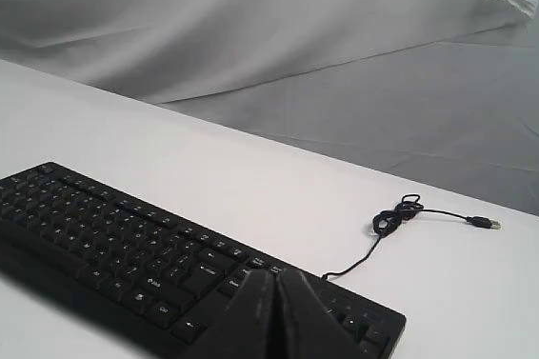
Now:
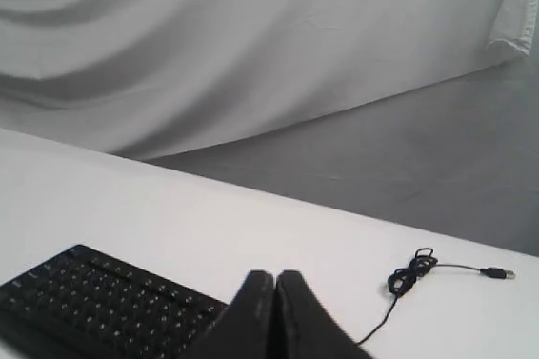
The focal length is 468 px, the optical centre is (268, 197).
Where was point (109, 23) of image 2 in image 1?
out of view
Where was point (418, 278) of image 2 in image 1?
[403, 221]
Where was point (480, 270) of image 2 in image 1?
[466, 219]
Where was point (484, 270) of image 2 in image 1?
[469, 219]
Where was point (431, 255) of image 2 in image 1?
[418, 202]
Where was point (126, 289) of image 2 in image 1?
[99, 207]
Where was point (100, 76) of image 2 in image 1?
[82, 8]
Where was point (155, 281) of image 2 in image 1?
[131, 201]
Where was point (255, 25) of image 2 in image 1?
out of view
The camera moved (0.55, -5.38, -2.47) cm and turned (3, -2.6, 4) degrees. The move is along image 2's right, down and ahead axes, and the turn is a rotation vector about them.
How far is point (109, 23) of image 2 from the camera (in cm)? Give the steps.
Match in image 1: out of view, so can't triangulate
Depth by eye ≈ 113.1 cm
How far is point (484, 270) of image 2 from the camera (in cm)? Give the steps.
Match in image 1: (469, 219)
Lens distortion: small
Without the rotation = (469, 219) rotated by (-3, 2.6, -4) degrees = (497, 229)
Shift in y = 229 - 270 = -41 px
Pixels from centre = 229 - 197 = 32 px
Depth = (focal length · move down - pixels from centre · move ahead) / shift = (468 · (-5.38) - 32 · (-2.47)) / (-41) = (-2517.84 - (-79.04)) / (-41) = -2438.8 / (-41) = 59.5 cm
